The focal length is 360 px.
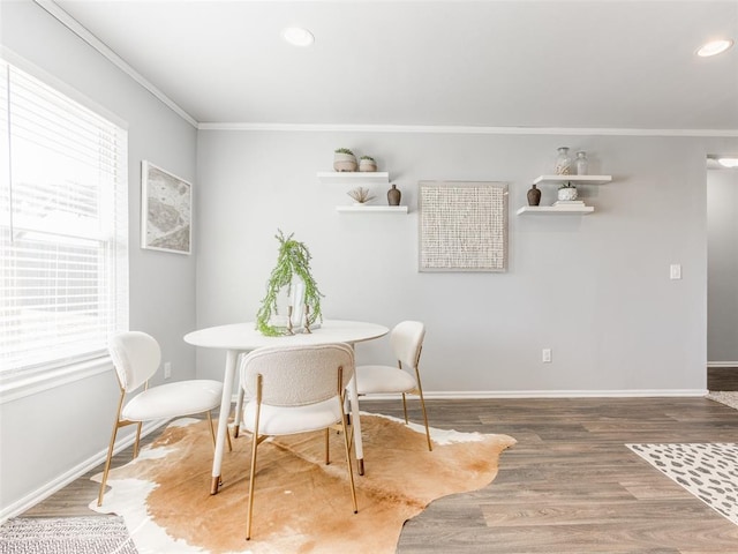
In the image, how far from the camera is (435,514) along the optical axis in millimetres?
1651

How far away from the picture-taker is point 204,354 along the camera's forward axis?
3.22 meters

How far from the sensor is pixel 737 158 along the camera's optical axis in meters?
3.35

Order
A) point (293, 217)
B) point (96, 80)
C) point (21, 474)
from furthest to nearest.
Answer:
point (293, 217)
point (96, 80)
point (21, 474)

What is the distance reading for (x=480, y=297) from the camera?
10.7 feet

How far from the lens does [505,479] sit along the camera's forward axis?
193cm

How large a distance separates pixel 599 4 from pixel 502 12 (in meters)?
0.46

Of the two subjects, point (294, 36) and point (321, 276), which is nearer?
point (294, 36)

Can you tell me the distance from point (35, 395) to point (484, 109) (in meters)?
3.38

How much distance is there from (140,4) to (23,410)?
6.68 feet

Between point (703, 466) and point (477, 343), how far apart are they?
1.59 metres

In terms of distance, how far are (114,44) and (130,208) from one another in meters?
0.96

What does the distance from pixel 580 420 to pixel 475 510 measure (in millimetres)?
1524

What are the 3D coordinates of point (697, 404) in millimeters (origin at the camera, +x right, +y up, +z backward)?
(2793, -1085, -3074)

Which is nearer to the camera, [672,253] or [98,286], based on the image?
[98,286]

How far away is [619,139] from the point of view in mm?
3283

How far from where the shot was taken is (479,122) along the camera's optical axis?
3.15 metres

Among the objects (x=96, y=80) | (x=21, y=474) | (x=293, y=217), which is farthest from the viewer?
(x=293, y=217)

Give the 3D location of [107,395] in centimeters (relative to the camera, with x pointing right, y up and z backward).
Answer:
(-159, -72, -219)

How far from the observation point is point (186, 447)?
2.28m

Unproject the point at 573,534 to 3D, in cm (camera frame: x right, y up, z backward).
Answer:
(87, -109, -153)

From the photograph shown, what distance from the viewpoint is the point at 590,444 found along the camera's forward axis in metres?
2.34

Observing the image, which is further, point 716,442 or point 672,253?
point 672,253
